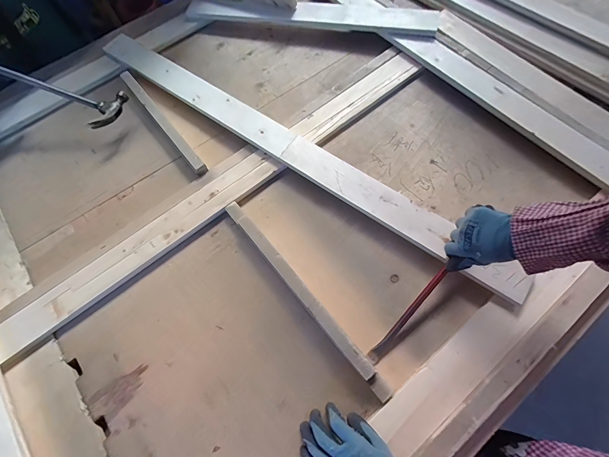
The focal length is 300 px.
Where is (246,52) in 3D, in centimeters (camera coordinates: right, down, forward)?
(-15.3, -46.8, 79.3)

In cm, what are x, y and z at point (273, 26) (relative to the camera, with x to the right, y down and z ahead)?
(-8.5, -55.9, 82.8)

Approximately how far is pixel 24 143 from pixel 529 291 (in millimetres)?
1129

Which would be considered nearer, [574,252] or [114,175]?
[574,252]

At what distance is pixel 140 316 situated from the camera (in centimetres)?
55.8

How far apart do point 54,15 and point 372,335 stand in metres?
1.087

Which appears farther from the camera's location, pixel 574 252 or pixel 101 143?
pixel 101 143

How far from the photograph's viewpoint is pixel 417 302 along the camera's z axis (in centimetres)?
51.4

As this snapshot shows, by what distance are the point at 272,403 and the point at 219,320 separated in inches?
6.52

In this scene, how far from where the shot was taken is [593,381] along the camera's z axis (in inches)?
42.67

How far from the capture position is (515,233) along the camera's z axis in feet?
1.324

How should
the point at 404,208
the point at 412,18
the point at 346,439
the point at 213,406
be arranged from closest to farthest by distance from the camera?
the point at 346,439, the point at 213,406, the point at 404,208, the point at 412,18

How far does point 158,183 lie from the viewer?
0.652 metres

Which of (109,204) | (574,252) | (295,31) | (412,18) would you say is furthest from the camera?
(295,31)

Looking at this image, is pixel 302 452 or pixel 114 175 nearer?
pixel 302 452

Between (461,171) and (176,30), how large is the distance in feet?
2.683

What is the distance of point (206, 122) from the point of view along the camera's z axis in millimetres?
713

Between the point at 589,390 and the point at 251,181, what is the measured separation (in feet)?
4.684

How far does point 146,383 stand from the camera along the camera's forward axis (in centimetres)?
51.6

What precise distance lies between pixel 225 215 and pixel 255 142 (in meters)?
0.172

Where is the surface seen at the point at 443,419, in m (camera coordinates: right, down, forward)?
(0.209, 0.288, 0.450)

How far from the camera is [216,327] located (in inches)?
21.28

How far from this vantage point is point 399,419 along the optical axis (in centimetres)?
45.8
